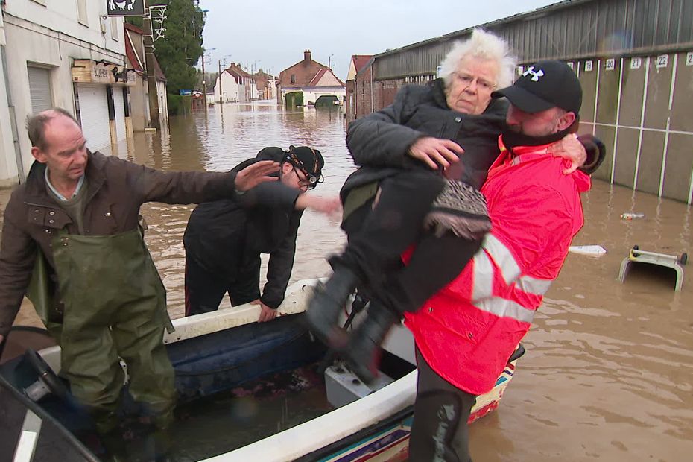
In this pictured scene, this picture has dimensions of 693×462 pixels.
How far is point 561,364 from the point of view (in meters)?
4.61

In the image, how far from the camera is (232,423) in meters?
3.52

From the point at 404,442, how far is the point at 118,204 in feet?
6.18

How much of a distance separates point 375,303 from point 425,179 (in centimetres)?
47

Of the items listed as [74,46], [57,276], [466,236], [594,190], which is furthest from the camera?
[74,46]

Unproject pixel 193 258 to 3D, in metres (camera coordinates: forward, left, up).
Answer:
(3.76, 1.04, -0.19)

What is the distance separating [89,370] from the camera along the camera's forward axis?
2.63m

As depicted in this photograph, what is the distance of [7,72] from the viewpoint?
10.4 meters

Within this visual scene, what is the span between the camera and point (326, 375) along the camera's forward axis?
12.4 feet

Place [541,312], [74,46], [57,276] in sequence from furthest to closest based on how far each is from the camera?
1. [74,46]
2. [541,312]
3. [57,276]

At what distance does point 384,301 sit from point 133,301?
1381mm

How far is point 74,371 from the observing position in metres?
2.63

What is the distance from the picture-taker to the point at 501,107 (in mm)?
2334

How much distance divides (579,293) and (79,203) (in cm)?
521

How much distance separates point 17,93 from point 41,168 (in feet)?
33.4

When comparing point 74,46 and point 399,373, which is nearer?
point 399,373

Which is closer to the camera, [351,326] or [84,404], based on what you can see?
[84,404]

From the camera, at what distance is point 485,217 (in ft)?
5.80

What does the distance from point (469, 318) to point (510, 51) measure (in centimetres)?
126

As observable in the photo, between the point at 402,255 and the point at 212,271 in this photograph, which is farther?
the point at 212,271

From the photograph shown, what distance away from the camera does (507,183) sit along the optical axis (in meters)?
1.96

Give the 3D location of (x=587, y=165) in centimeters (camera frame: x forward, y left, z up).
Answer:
(225, -98, 27)

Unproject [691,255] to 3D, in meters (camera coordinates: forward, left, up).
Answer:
(7.25, -4.53, -0.32)
